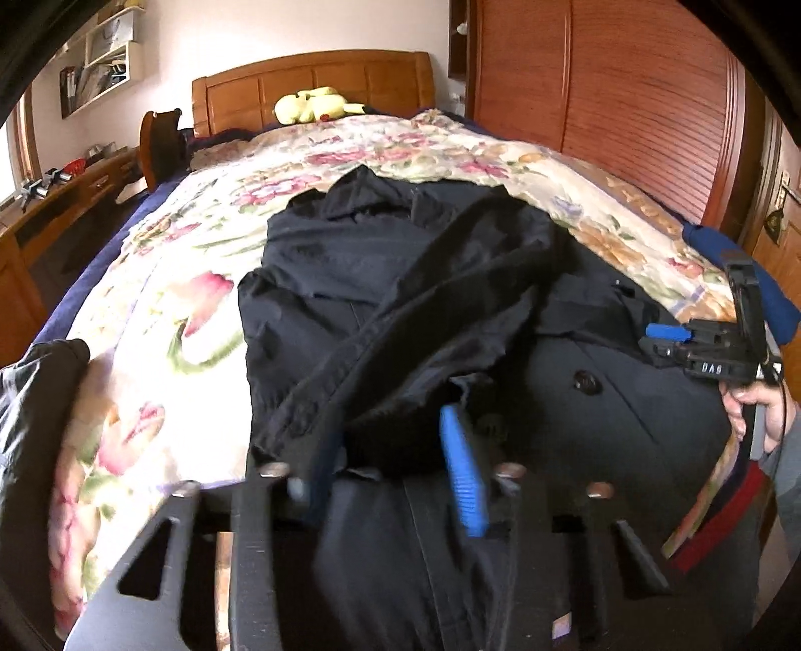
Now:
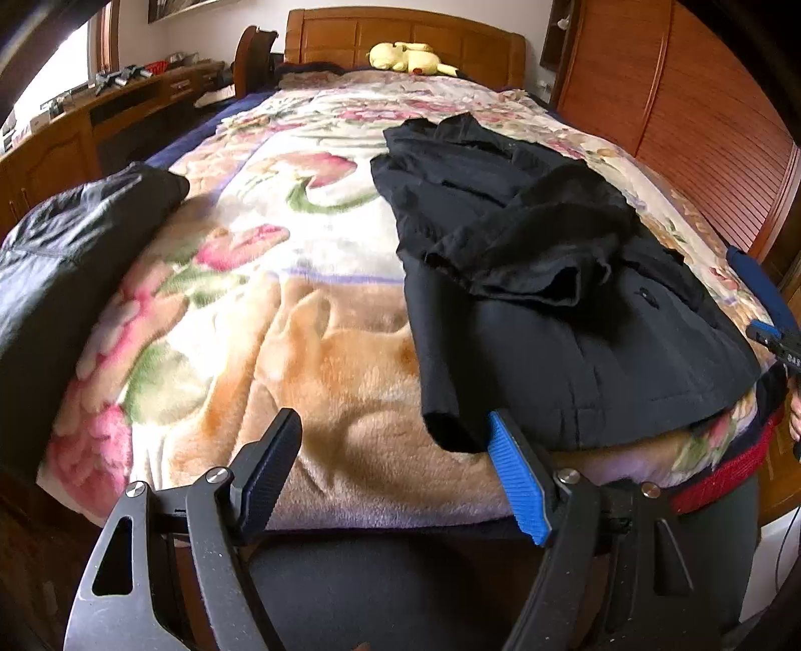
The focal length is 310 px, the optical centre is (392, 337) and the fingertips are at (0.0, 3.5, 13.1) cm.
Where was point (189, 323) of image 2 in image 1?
[104, 538]
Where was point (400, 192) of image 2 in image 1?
[257, 337]
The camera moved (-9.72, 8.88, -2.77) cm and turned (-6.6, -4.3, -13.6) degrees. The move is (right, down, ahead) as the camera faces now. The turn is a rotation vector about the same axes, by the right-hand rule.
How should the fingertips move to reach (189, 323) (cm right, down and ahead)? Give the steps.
Match in image 1: (104, 538)
Lens distortion: too large to triangulate
Depth ≈ 16.5 cm
Right of the camera ≈ -12.7 cm
Down from the camera ≈ -0.9 cm
Offset = (right, down, depth) - fingertips = (-12.7, -0.9, 16.5) - (0.0, 3.5, 13.1) = (-12.7, -4.4, 3.4) cm
If I closed now, would that point be between the fingertips? no
